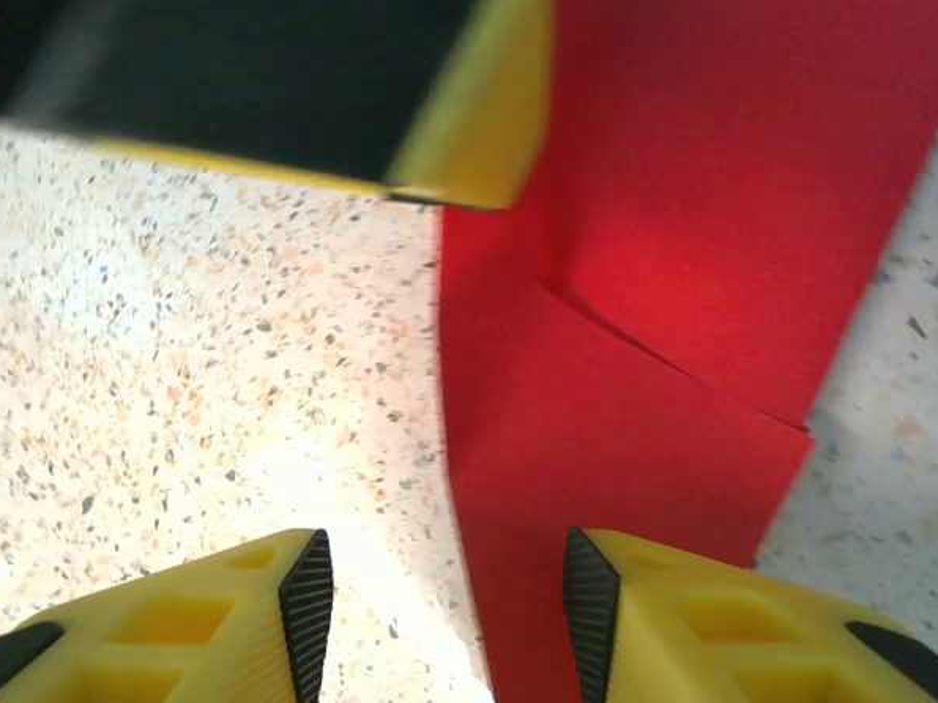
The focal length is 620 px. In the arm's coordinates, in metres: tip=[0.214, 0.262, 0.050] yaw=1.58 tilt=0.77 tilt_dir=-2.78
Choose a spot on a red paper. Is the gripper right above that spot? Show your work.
Red paper: at (651, 309)
Going straight down, the gripper lands at: (497, 544)
Error right in the picture ≈ 0.032 m
Error up in the picture ≈ 0.046 m
Picture right, in the arm's axes = (cos(yaw), sin(yaw)) = (cos(1.58), sin(1.58)) = (-0.009, 1.000)
Picture up, in the arm's axes = (-sin(yaw), cos(yaw)) = (-1.000, -0.009)
Move = error right × picture right + error up × picture up = 0.032 × (-0.009, 1.000) + 0.046 × (-1.000, -0.009) = (-0.046, 0.032) m
Goal = tip + move = (0.214, 0.262) + (-0.046, 0.032) = (0.168, 0.294) m
Distance to move = √((-0.046)² + 0.032²) = 0.056 m
Lined up (within 0.02 m)? 0.056 ≥ 0.02, so no
